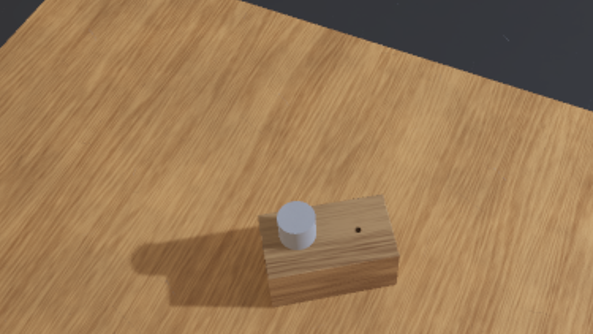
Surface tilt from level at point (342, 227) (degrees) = 0
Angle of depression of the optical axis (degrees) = 55
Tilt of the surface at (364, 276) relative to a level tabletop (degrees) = 90
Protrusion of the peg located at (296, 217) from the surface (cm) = 2
